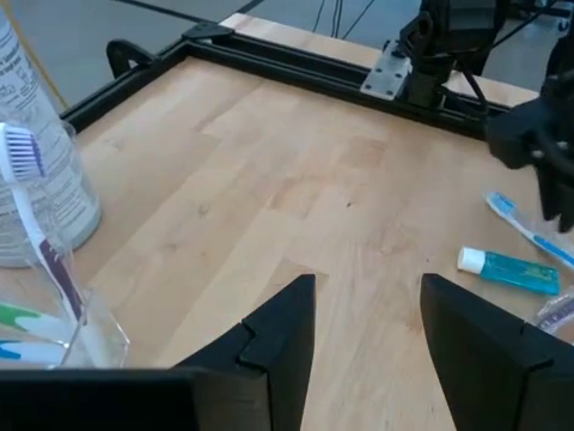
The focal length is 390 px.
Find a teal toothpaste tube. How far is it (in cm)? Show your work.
Pixel: (507, 269)
Edges: (458, 258), (559, 283)
Apparent size = √((559 - 458)² + (283 - 258)²) = 104 px
Real size ≈ 9.4 cm
Distance = focal length · real size / apparent size = 390 · 9.4 / 104 = 35.2 cm
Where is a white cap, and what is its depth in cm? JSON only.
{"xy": [472, 256], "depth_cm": 37.1}
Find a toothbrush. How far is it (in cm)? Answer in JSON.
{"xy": [499, 202], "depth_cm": 43.4}
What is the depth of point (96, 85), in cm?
204.0
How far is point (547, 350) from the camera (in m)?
0.06
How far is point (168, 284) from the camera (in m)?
0.34
